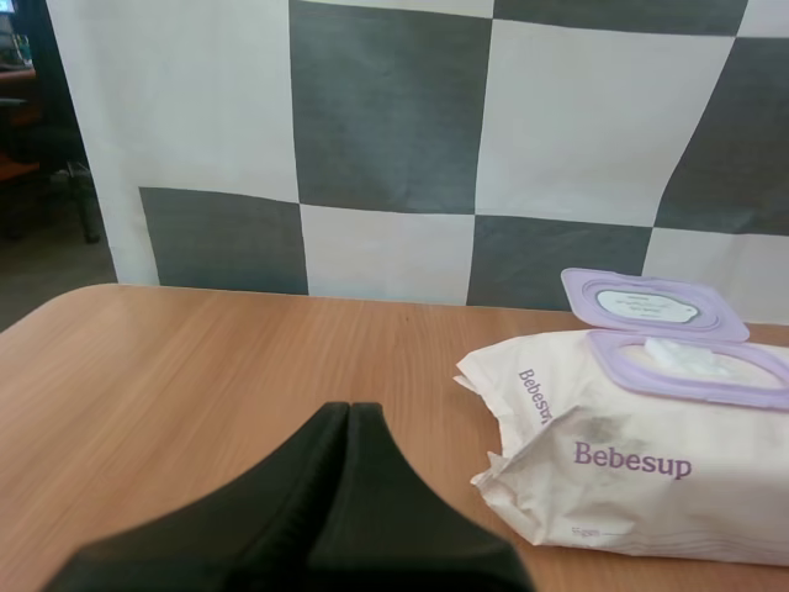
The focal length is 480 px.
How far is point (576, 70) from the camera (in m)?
0.344
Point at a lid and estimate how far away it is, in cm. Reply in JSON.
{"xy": [656, 307], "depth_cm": 31.8}
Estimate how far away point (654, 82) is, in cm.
33.5
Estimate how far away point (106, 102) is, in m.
0.400
